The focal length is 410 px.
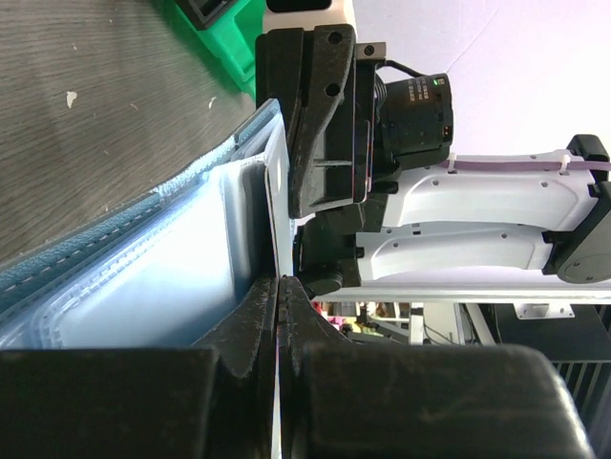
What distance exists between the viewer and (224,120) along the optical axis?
0.471m

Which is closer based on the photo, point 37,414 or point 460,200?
point 37,414

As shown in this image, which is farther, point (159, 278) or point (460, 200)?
point (460, 200)

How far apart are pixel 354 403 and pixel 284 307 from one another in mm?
75

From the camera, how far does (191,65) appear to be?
36.8 centimetres

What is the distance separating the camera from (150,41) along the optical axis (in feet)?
0.942

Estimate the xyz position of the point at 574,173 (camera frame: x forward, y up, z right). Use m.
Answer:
(0.376, 0.049, 0.237)

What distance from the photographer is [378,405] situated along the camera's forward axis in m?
0.031

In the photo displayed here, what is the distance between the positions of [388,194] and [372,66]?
13.7 centimetres

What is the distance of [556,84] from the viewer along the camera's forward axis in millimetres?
672

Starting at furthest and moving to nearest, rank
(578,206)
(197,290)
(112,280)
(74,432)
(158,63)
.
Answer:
(578,206)
(158,63)
(197,290)
(112,280)
(74,432)

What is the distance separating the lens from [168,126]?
316 mm

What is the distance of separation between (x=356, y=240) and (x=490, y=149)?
393 millimetres

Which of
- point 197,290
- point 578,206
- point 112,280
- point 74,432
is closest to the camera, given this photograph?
point 74,432

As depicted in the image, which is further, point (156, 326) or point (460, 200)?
point (460, 200)

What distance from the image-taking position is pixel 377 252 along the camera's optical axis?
0.466 metres

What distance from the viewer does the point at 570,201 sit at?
0.376 meters

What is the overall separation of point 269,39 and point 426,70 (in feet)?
1.687

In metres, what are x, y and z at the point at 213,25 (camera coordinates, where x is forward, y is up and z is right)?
(0.302, 0.151, -0.069)

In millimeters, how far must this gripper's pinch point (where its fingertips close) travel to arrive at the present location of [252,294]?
33

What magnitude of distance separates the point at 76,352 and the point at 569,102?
81.6 centimetres

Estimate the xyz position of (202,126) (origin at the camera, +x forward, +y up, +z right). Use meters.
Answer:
(0.396, 0.100, -0.100)

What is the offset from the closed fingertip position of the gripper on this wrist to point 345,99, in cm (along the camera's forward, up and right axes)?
(9.1, 9.3, 3.3)

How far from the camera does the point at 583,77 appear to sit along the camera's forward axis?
0.666m

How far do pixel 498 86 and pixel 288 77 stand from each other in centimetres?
57.4

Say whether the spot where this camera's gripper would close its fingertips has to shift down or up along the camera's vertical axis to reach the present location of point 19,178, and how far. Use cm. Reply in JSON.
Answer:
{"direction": "up", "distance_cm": 4.0}

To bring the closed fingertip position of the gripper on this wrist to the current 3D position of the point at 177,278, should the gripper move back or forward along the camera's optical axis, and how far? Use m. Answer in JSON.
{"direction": "back", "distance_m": 0.054}
